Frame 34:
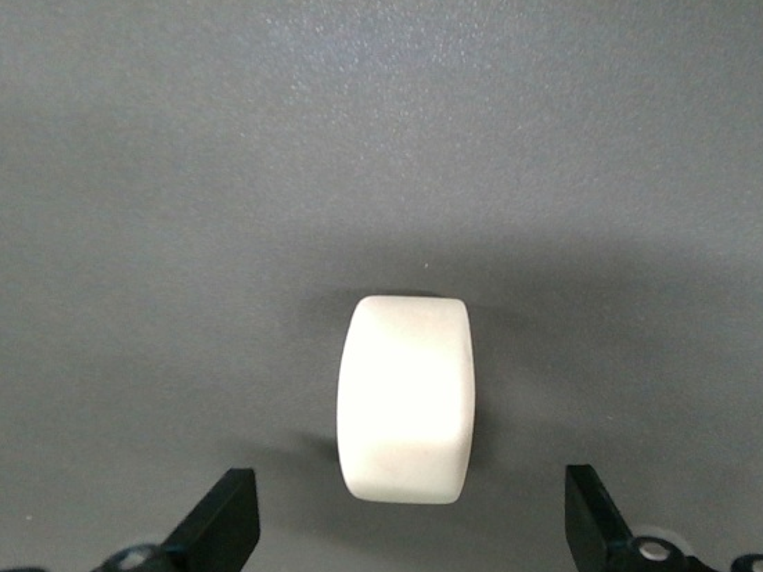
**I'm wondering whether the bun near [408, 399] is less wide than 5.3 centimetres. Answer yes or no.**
Yes.

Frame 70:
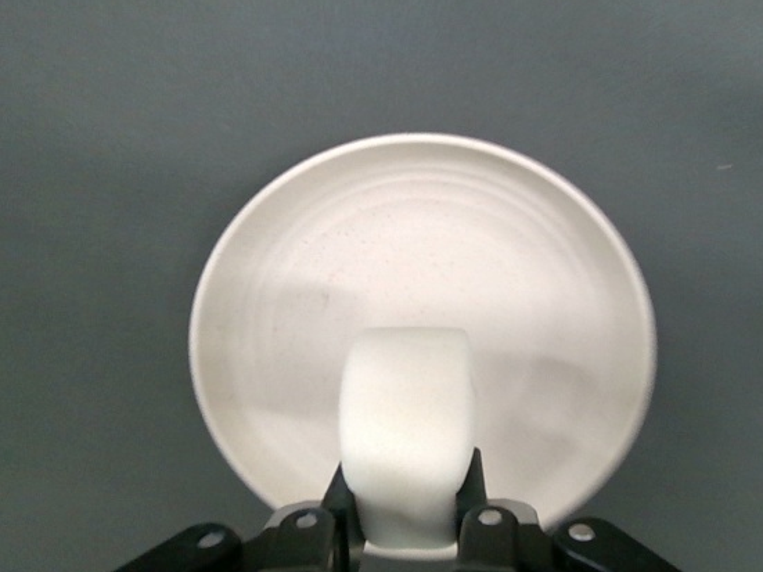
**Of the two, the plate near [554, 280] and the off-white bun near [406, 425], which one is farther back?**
The plate.

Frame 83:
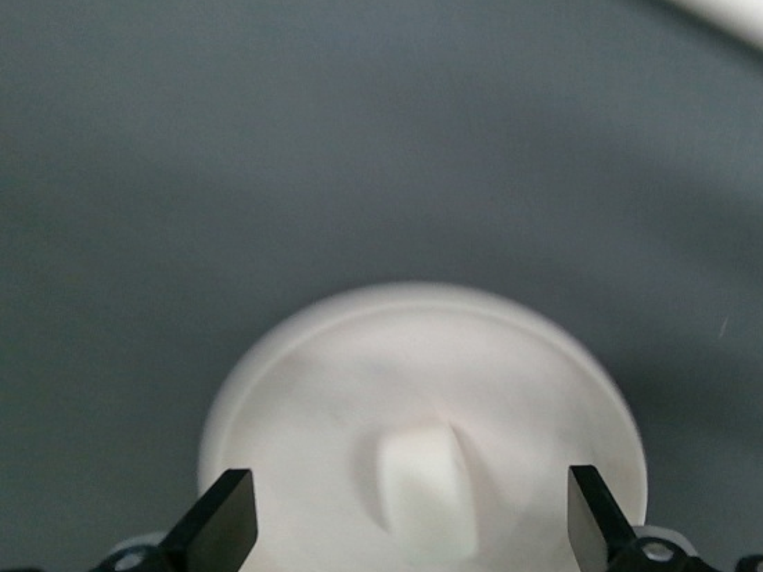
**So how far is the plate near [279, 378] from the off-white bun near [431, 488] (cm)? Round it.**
9 centimetres.

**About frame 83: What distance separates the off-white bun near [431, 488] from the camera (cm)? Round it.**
27 centimetres.

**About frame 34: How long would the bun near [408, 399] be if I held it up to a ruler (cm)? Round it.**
6 centimetres.

